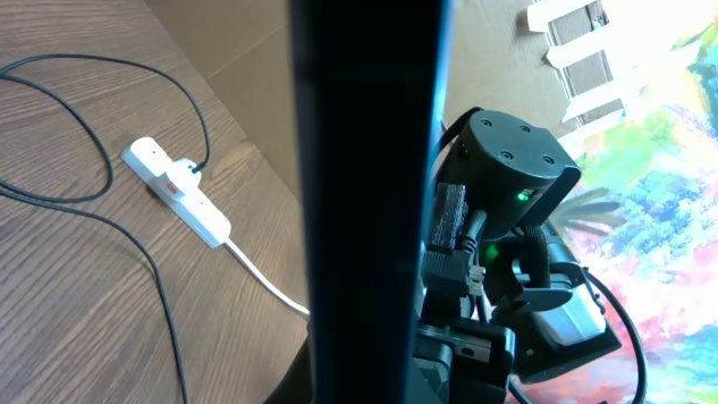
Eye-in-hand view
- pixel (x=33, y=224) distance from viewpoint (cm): 39.3
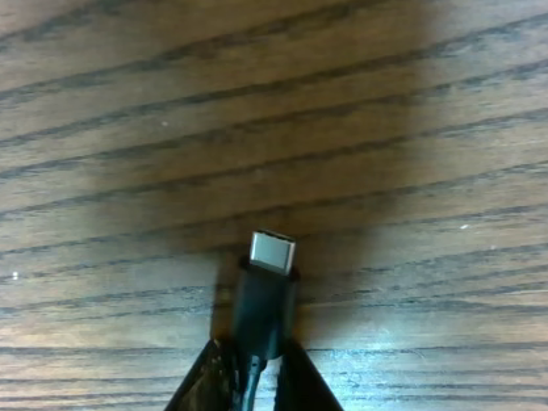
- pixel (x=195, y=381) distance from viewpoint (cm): 7.0
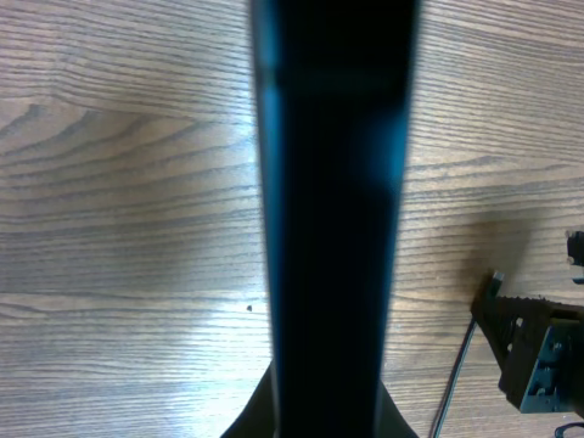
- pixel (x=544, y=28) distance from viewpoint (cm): 29.8
